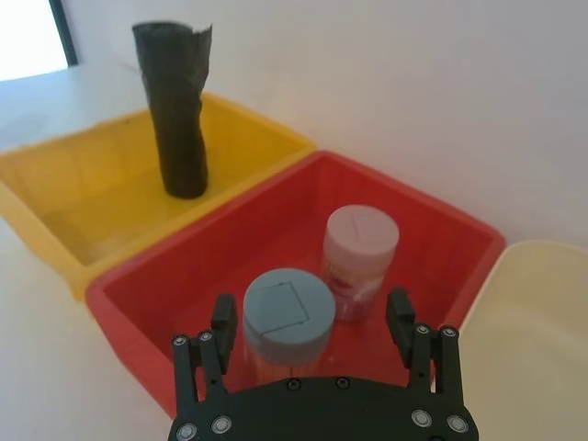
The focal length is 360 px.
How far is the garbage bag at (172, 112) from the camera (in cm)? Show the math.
Real size: about 16.2 cm
Endpoints: (172, 22), (172, 196)
Apparent size = 196 - 22 = 174 px
Depth = focal length * real size / apparent size = 360 * 16.2 / 174 = 33.5 cm
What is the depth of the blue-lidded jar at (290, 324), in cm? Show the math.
Real size: about 4.7 cm
Endpoints: (244, 329), (332, 320)
Apparent size = sqrt((332 - 244)^2 + (329 - 320)^2) = 88 px
Depth = focal length * real size / apparent size = 360 * 4.7 / 88 = 19.2 cm
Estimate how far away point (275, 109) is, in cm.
45.4
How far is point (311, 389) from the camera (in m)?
0.109
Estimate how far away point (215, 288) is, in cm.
29.7
